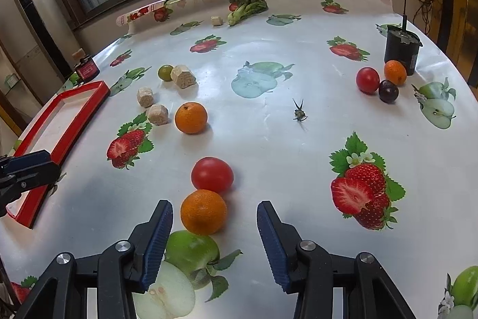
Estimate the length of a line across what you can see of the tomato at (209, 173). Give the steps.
Physical size ~ 3.4 cm
Endpoints: (192, 170), (233, 179)
Apparent size = sqrt((233 - 192)**2 + (179 - 170)**2) = 42 px
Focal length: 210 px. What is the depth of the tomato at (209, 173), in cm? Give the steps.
Distance from the camera = focal length * physical size / apparent size = 210 * 3.4 / 42 = 17.0 cm
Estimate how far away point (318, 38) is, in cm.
30.9
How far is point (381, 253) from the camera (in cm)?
10.5
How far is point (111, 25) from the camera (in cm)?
150.0
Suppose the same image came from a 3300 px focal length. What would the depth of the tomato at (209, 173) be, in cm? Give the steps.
Distance from the camera = focal length * physical size / apparent size = 3300 * 3.4 / 42 = 267.1 cm
